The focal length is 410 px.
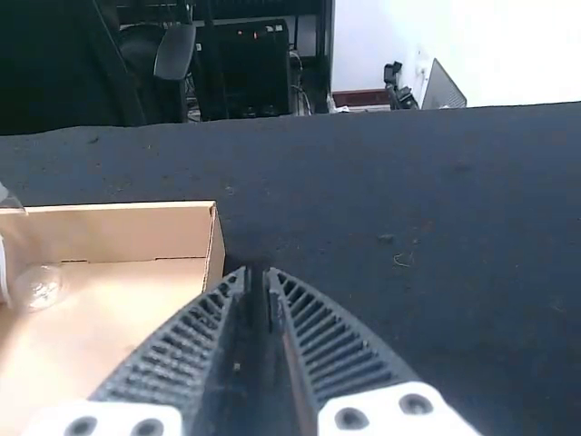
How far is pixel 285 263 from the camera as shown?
0.912 ft

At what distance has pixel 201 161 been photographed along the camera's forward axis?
0.361m

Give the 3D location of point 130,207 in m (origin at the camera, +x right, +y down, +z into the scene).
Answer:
(-0.094, -0.003, 0.251)

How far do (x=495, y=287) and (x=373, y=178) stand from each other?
0.122 m

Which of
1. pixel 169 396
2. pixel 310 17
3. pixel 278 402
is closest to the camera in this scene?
pixel 169 396

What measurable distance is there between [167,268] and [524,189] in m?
0.271

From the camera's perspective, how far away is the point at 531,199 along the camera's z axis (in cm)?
30.9

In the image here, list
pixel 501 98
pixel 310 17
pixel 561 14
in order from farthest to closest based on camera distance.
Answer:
pixel 310 17
pixel 501 98
pixel 561 14

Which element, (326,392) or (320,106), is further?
(320,106)

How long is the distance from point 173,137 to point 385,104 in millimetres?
1362

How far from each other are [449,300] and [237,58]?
1.231 m

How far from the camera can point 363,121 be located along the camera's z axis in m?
0.392

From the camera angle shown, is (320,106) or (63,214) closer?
(63,214)

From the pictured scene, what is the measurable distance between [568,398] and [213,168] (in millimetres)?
284

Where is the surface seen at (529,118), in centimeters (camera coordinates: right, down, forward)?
(22.3, -8.5, 37.6)

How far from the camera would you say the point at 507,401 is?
211mm

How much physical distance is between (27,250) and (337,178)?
22.5cm

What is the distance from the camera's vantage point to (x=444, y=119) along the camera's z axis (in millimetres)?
386

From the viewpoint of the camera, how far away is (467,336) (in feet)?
0.776

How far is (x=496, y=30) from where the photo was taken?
0.818 meters

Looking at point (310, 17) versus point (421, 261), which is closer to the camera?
point (421, 261)

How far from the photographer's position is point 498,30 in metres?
0.810

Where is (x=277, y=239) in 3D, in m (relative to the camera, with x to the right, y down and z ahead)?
(-0.005, 0.019, 0.294)
